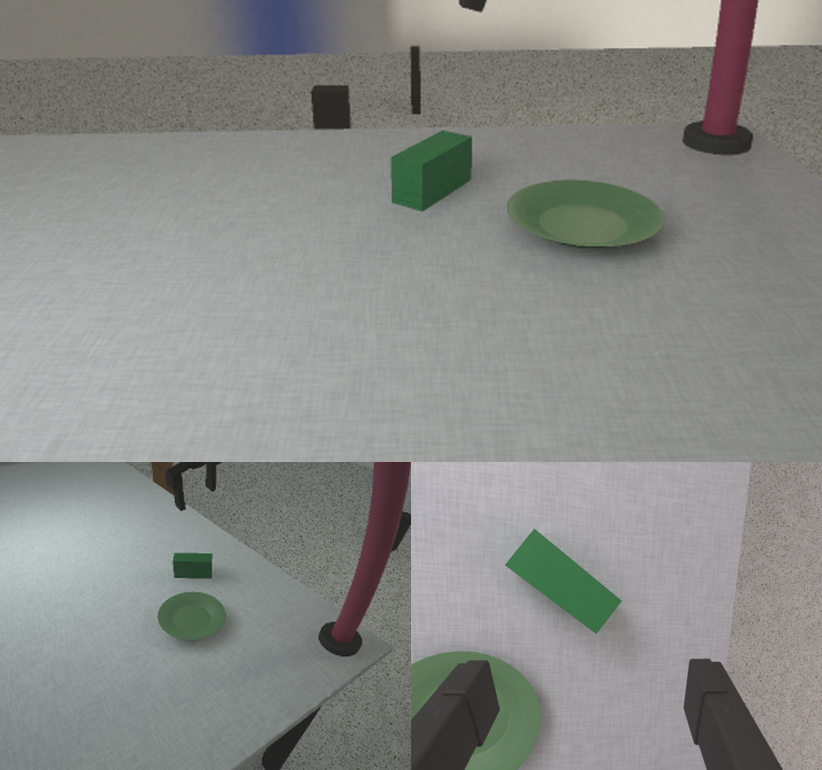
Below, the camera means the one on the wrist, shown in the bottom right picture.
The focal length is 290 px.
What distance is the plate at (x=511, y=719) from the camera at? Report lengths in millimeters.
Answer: Roughly 343 mm
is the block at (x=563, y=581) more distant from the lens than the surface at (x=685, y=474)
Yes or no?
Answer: No
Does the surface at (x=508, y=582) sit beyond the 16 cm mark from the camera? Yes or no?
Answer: Yes
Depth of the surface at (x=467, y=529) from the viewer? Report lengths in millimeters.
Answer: Roughly 308 mm
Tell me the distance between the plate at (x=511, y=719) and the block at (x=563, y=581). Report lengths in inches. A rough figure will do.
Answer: Roughly 7 in
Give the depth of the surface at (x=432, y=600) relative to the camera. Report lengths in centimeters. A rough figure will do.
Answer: Roughly 31 cm
